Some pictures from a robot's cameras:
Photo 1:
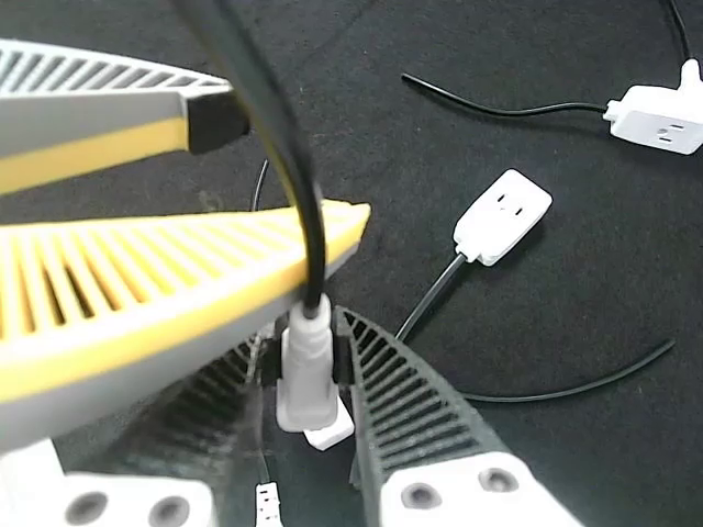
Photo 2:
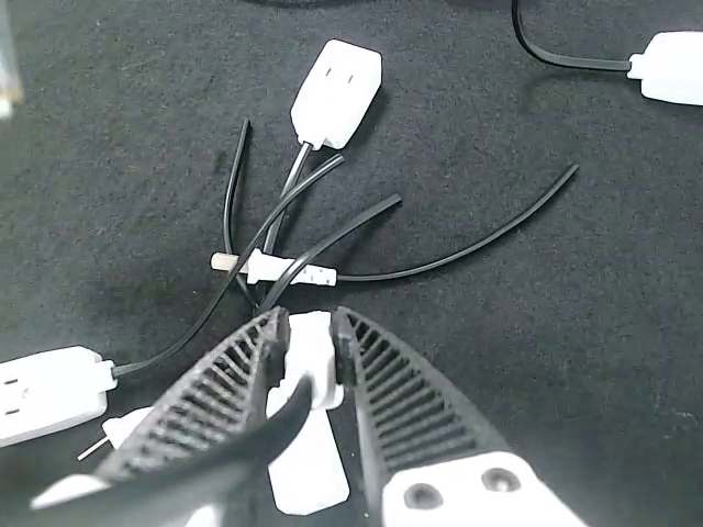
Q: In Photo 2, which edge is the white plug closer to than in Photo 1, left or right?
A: left
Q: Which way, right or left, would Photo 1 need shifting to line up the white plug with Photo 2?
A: left
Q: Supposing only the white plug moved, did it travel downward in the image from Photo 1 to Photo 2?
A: no
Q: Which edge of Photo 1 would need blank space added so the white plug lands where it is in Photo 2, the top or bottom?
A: bottom
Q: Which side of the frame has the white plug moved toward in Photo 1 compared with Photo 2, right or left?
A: right
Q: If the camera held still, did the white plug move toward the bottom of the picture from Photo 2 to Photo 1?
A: yes
